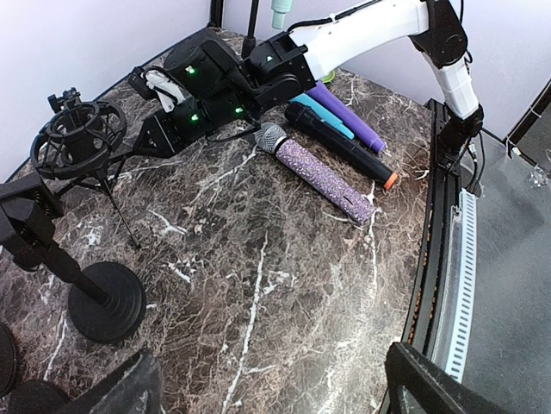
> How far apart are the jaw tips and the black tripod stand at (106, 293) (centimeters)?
roughly 31.1 cm
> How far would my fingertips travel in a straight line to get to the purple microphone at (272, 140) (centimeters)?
roughly 41.7 cm
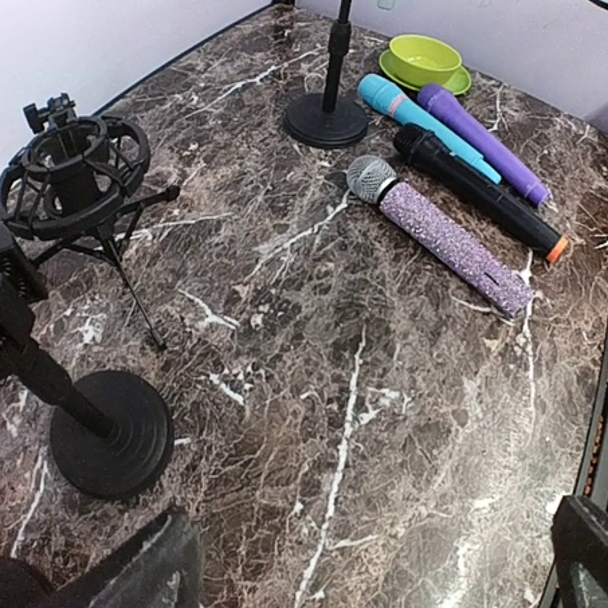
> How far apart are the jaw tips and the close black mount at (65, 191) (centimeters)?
roughly 22.3 cm
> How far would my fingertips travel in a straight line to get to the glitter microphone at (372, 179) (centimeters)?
roughly 41.6 cm
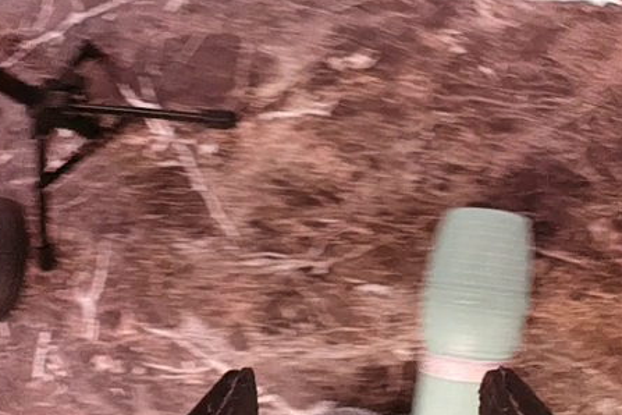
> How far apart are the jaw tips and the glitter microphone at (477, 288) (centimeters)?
roughly 9.6 cm
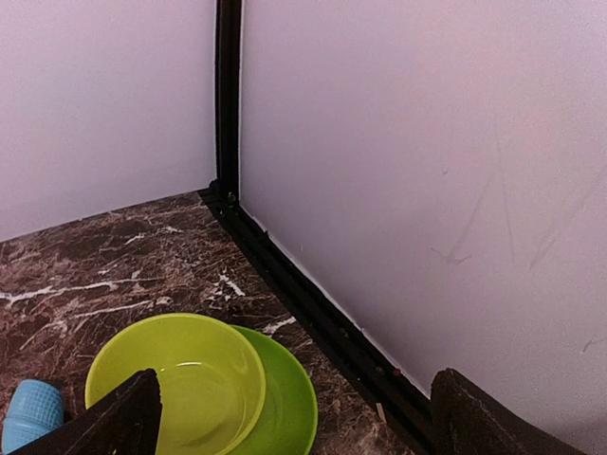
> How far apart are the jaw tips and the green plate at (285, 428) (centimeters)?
roughly 12.7 cm
